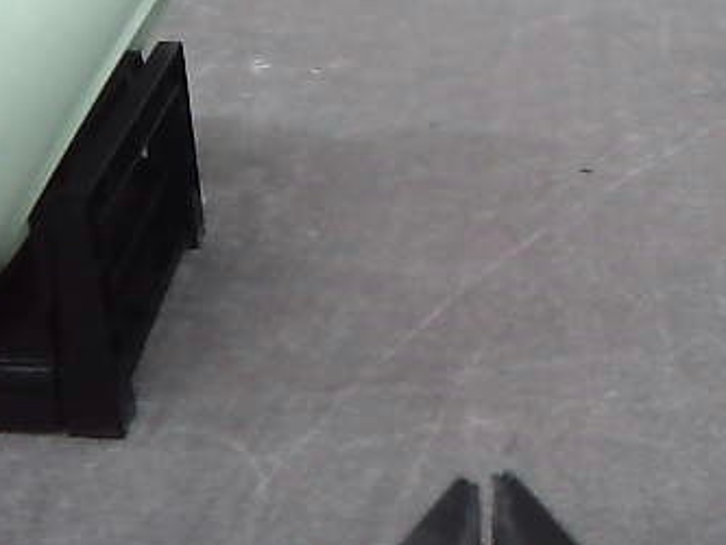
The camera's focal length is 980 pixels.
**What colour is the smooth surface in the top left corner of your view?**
It is a pale mint green.

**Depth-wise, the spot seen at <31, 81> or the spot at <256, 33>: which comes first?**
The spot seen at <31, 81>

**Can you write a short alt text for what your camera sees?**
A gripper's dark fingertips point over a scuffed grey floor, with a black frame under a pale surface at the left.

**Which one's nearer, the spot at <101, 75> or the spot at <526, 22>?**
The spot at <101, 75>

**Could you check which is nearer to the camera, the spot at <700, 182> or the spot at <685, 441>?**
The spot at <685, 441>

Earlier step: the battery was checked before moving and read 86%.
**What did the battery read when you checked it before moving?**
86%

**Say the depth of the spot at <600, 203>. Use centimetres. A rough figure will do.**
Approximately 42 centimetres

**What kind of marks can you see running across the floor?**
Faint, pale scratch-like lines

